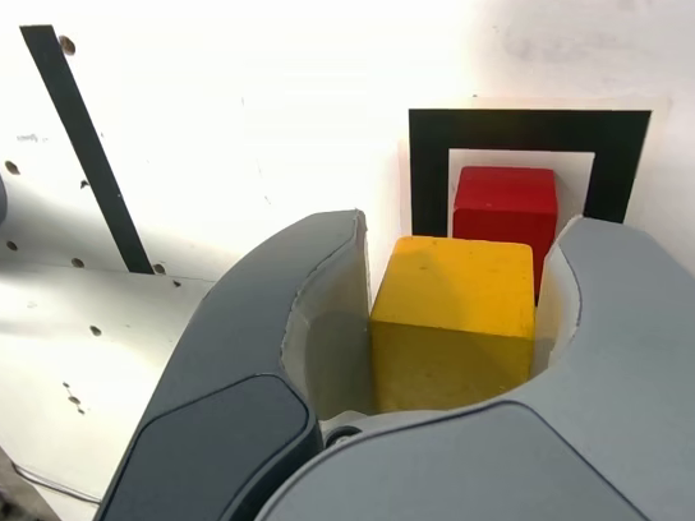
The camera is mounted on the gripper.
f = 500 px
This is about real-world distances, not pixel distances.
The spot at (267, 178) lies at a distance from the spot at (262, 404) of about 7.9 inches.
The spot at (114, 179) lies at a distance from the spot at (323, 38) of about 6.0 inches.
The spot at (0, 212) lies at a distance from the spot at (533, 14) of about 12.9 inches.
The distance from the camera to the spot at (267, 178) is 10.2 inches.
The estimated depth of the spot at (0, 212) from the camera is 12.6 inches.
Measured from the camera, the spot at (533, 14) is 7.2 inches away.
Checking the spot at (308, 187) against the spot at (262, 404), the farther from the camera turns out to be the spot at (308, 187).
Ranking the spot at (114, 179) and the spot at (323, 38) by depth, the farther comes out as the spot at (114, 179).
